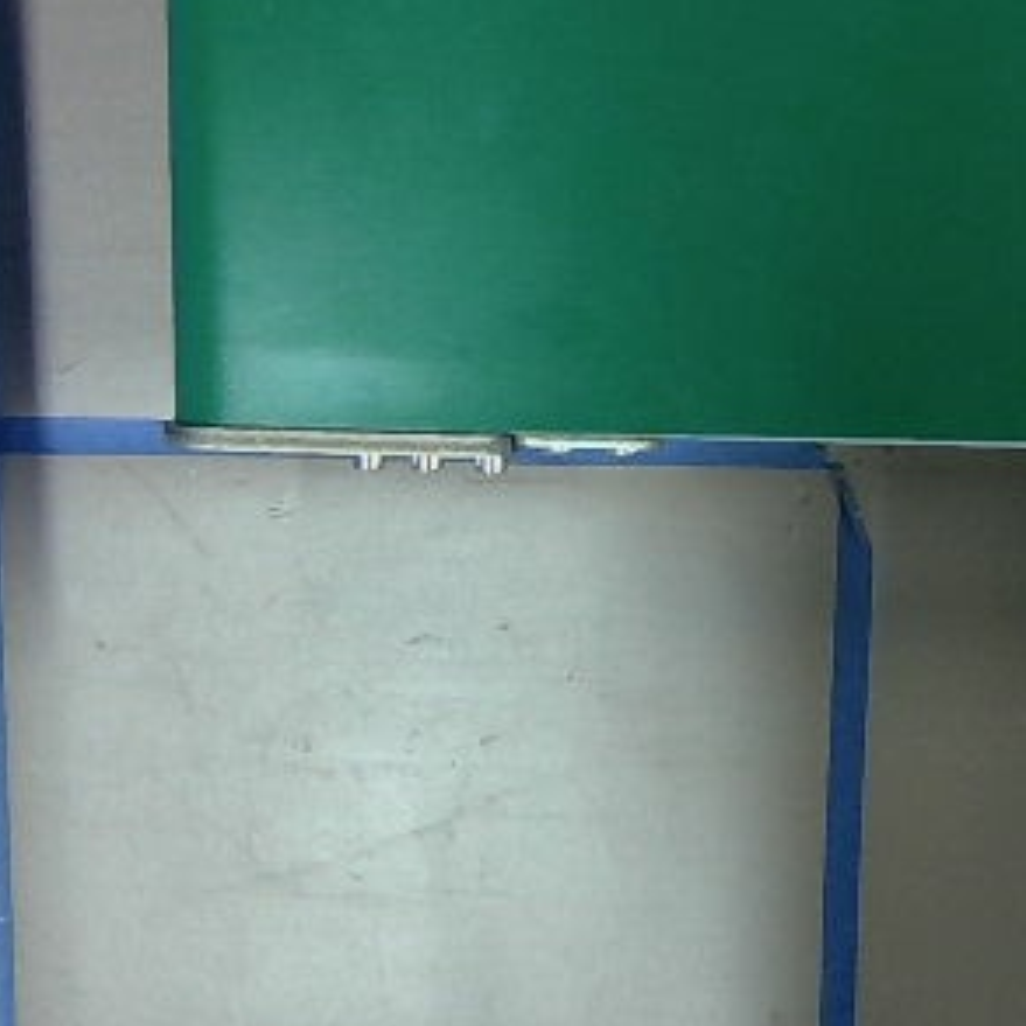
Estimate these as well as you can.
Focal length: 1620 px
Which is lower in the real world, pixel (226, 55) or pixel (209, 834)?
Pixel (209, 834).
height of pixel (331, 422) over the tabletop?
6.9 cm.
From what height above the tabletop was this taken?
44.1 cm.
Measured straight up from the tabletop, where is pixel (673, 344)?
6.9 cm.
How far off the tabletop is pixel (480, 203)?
6.7 cm.
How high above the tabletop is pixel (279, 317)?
6.8 cm.
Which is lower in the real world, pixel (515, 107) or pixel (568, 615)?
Pixel (568, 615).
